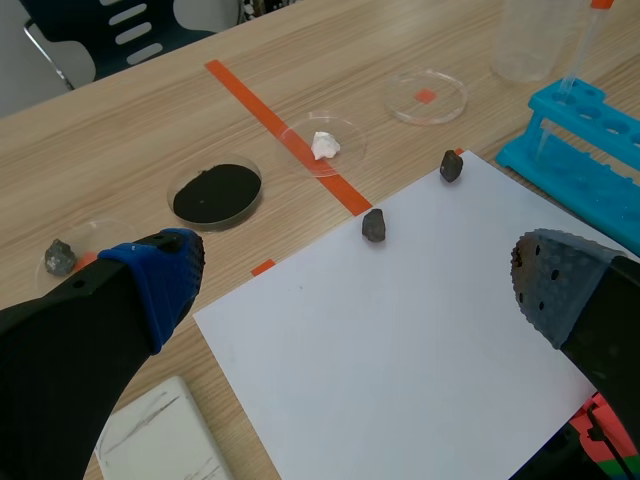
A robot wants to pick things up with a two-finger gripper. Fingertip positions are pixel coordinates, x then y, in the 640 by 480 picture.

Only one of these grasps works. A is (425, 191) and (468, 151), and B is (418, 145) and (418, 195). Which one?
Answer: A

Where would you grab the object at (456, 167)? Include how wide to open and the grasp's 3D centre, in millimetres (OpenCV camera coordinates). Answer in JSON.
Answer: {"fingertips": [[428, 167], [472, 176]], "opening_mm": 40, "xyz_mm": [116, -69, 361]}

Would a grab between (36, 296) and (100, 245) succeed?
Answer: No

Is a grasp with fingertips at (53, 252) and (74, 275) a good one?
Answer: Yes

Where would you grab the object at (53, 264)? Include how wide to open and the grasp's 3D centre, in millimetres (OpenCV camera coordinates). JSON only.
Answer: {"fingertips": [[43, 291], [85, 235]], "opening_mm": 57, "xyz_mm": [-218, 13, 330]}

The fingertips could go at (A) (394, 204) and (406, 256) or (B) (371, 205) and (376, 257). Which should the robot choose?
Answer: B

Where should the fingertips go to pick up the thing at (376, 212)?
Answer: [[350, 231], [396, 228]]

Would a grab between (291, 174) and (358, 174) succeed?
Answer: No

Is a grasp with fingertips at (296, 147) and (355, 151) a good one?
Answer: Yes

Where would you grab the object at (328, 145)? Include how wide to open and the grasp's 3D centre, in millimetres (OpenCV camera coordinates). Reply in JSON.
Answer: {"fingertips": [[303, 148], [348, 150]], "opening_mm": 46, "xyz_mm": [2, -97, 391]}

